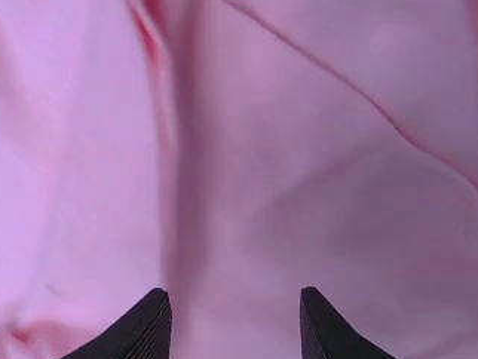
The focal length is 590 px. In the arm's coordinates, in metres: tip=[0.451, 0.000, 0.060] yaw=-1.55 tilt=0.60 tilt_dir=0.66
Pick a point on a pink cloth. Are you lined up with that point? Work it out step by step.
Pink cloth: pixel (236, 88)
Where the gripper would land, going straight down: (282, 244)
Error right in the picture ≈ -0.013 m
Error up in the picture ≈ 0.047 m
Picture right, in the arm's axes = (cos(yaw), sin(yaw)) = (cos(-1.55), sin(-1.55)) = (0.021, -1.000)
Picture up, in the arm's axes = (-sin(yaw), cos(yaw)) = (1.000, 0.021)
Move = error right * picture right + error up * picture up = -0.013 * (0.021, -1.000) + 0.047 * (1.000, 0.021) = (0.047, 0.014) m
Goal = tip + move = (0.451, 0.000) + (0.047, 0.014) = (0.498, 0.014) m
Length of the move = sqrt(0.047^2 + 0.014^2) = 0.049 m
Lined up (within 0.02 m)? 0.049 >= 0.02, so no
